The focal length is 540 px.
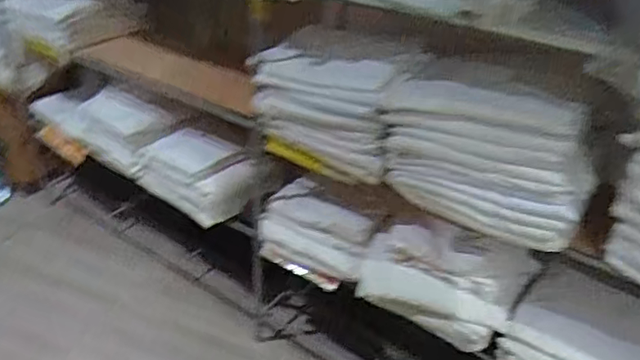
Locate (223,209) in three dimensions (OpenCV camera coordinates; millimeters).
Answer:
(-286, 88, 1600)

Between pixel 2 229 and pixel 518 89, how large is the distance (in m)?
1.937

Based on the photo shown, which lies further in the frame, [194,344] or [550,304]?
[194,344]

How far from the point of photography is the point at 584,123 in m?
0.994

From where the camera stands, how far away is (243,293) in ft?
6.184

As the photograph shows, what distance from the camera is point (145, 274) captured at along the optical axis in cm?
191.7

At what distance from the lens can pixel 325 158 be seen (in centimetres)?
125.5

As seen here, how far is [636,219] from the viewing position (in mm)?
888

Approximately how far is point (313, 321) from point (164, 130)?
78.3 centimetres

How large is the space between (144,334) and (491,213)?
4.106 ft

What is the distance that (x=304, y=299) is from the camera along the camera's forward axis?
181.0 centimetres

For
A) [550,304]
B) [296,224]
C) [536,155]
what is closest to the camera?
[536,155]

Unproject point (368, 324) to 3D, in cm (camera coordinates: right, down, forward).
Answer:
(14.6, 43.4, 163.1)

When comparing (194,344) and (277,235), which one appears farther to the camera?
(194,344)

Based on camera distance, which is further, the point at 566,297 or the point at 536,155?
the point at 566,297

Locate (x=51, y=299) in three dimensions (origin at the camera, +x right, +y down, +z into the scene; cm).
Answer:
(-91.7, 40.7, 185.7)

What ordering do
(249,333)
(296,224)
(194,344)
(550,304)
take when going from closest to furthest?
1. (550,304)
2. (296,224)
3. (194,344)
4. (249,333)

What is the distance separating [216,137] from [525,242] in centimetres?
104.1

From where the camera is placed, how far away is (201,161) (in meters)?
1.729

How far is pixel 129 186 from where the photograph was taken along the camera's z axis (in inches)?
74.55

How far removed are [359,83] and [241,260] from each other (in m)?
0.943

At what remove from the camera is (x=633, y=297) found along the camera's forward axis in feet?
3.979

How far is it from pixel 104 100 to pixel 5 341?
0.794 meters
